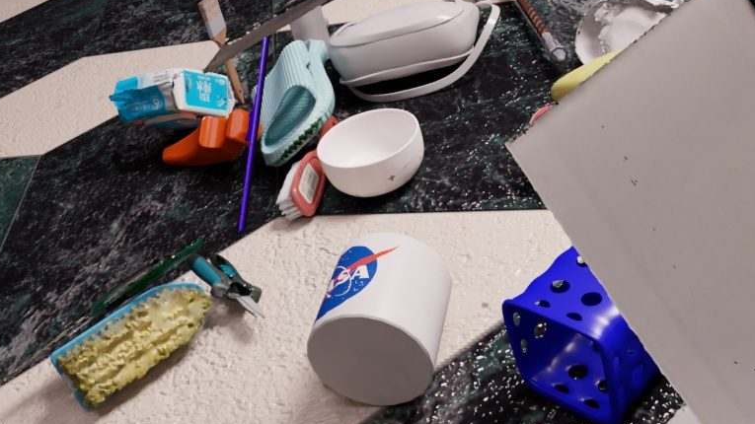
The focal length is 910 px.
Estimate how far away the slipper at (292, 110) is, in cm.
104.6
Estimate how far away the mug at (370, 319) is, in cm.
67.8
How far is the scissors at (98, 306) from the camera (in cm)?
81.7
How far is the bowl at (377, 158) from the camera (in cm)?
90.4
